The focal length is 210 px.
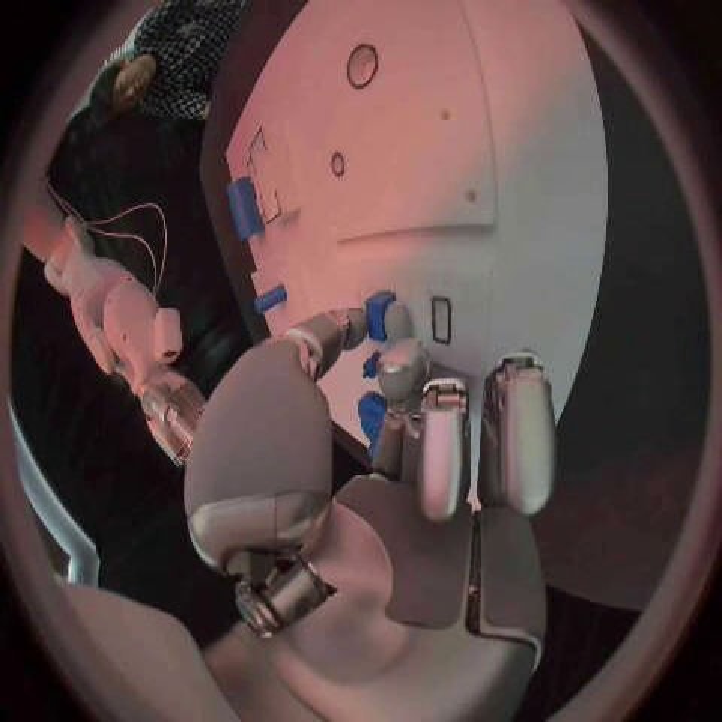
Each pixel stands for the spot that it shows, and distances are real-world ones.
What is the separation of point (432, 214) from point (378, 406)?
0.473 ft

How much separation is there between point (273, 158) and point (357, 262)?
111mm

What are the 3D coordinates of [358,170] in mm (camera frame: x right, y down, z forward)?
(-4, -93, 104)

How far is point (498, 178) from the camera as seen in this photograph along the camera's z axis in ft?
0.221

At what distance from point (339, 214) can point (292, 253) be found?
0.290ft

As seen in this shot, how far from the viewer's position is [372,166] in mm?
97

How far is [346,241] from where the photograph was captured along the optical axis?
0.463 feet

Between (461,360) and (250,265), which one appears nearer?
(461,360)

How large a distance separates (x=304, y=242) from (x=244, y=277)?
0.265 meters

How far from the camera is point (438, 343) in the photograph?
123 millimetres

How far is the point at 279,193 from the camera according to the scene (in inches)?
5.68

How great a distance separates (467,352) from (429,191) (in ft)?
0.245

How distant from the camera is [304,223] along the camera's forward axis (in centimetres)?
16.3

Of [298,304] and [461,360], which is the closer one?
[461,360]

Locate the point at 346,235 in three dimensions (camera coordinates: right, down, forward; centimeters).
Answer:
(-1.3, -7.0, 13.2)

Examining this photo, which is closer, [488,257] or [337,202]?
[488,257]

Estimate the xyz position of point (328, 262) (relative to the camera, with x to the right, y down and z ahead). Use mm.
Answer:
(-31, -67, 163)

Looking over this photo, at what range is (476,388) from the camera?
118 mm

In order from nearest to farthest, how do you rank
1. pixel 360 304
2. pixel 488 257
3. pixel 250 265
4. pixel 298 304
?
pixel 488 257 → pixel 360 304 → pixel 298 304 → pixel 250 265

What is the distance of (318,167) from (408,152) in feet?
0.249

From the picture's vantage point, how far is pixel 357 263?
14.3cm

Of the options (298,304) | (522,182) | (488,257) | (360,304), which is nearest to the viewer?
(522,182)

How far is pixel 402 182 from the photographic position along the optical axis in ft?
0.301
